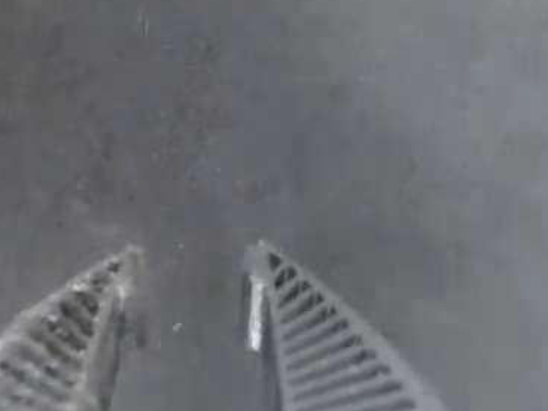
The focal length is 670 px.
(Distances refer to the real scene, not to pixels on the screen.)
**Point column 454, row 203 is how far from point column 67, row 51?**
0.123 m

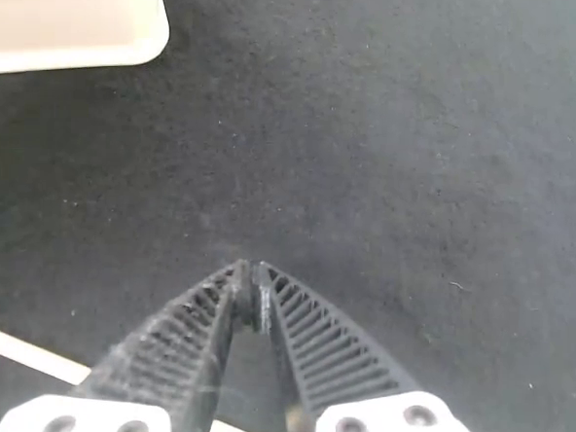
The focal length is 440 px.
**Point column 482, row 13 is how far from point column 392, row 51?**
0.059 m

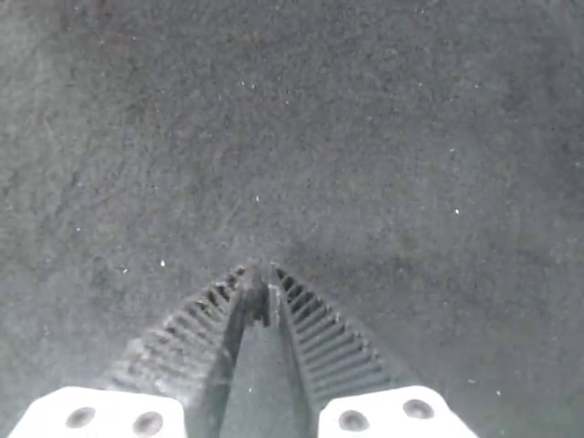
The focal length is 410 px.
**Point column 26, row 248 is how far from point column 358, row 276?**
0.112 m

